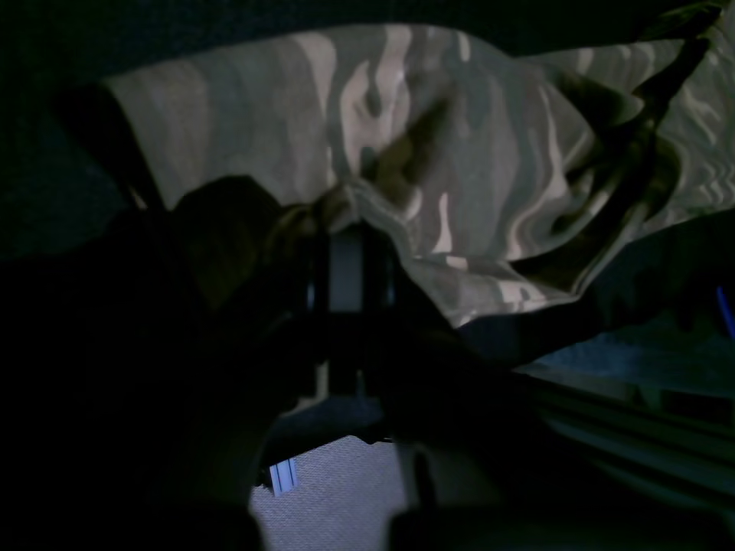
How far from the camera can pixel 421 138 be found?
173 mm

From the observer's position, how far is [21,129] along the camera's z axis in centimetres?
11.8

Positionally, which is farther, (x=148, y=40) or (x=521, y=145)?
(x=521, y=145)

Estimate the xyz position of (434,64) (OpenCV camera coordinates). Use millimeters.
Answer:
(27, -86, 173)

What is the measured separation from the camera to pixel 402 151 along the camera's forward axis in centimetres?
17.1

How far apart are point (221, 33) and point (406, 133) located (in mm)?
78

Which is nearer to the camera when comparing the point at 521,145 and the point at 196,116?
the point at 196,116

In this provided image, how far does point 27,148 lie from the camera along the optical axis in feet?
0.392

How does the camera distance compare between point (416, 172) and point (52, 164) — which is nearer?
point (52, 164)

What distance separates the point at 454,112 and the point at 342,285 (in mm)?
122

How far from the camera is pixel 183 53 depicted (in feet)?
0.451

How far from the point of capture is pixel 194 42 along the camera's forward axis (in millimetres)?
141

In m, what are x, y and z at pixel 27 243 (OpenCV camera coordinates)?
(-0.105, -0.010, 0.121)

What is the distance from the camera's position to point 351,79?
0.510 feet

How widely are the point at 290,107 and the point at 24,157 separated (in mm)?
85

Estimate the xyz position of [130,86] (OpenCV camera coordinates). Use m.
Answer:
(-0.074, -0.059, 0.125)

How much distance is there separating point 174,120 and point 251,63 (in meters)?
0.033

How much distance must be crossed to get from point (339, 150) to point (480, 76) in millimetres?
77

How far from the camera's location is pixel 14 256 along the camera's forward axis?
0.392ft

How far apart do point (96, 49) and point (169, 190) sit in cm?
4.9

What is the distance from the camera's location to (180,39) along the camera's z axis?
0.453 ft
